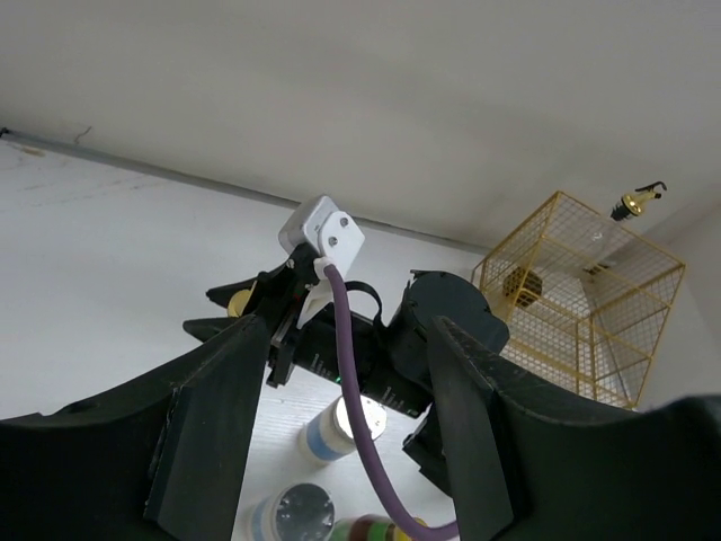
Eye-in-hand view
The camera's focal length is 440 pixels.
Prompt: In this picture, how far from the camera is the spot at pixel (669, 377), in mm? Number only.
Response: 855

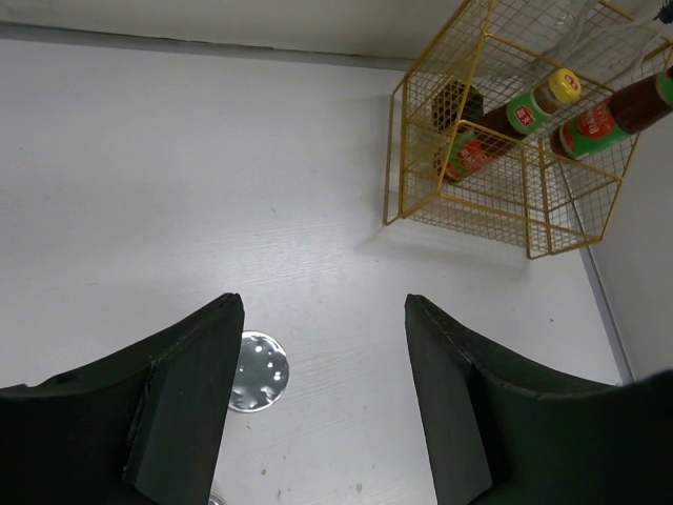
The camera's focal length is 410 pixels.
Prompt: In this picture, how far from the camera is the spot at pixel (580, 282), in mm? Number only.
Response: 663

